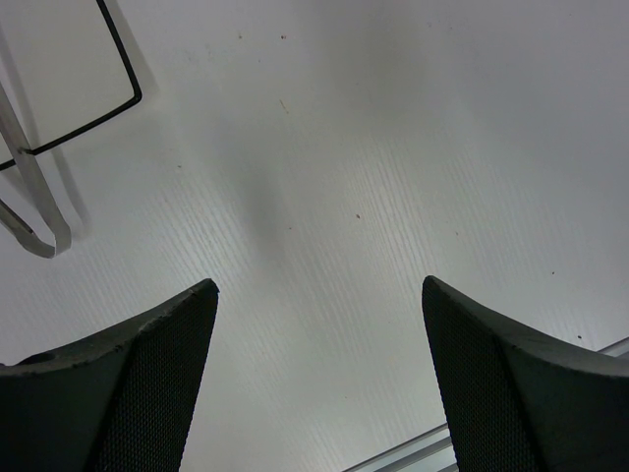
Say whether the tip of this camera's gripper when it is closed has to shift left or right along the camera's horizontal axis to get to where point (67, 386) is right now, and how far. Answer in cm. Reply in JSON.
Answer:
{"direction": "left", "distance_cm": 4.0}

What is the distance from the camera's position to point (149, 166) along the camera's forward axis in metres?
0.27

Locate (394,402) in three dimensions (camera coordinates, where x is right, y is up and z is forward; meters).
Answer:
(0.065, -0.143, 0.332)

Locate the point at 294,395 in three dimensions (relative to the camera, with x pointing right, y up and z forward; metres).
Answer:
(-0.021, -0.131, 0.318)

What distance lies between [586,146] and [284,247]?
0.840 feet

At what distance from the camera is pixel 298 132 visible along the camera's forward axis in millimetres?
278

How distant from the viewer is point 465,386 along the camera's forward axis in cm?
10.4

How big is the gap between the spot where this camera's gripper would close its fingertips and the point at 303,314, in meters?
0.16

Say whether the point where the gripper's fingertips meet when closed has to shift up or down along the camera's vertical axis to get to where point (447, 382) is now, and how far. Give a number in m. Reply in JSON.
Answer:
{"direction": "down", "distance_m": 0.026}

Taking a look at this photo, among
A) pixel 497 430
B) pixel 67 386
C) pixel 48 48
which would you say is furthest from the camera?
pixel 48 48

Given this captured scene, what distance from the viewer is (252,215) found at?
0.28m

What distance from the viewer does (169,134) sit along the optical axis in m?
0.27

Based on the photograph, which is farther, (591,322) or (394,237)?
(591,322)

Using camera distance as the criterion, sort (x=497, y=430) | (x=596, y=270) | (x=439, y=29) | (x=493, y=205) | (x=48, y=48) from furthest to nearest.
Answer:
(x=596, y=270)
(x=493, y=205)
(x=439, y=29)
(x=48, y=48)
(x=497, y=430)

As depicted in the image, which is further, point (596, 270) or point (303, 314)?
point (596, 270)

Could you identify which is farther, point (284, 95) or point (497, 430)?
point (284, 95)

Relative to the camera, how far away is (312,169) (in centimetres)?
28.4

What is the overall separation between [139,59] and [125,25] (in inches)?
0.87

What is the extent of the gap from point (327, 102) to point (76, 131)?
172 millimetres

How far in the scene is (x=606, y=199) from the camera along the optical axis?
319mm

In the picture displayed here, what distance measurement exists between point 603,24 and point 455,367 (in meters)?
0.32

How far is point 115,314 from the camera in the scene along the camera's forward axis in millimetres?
286

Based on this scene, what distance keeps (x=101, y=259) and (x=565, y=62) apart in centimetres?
37.8

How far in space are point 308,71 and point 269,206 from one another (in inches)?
3.91

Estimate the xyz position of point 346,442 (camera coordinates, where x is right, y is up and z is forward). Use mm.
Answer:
(23, -178, 333)

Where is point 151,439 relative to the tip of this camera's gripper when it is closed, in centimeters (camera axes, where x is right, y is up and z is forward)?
(-3.9, -3.0, -5.7)

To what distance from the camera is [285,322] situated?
304 millimetres
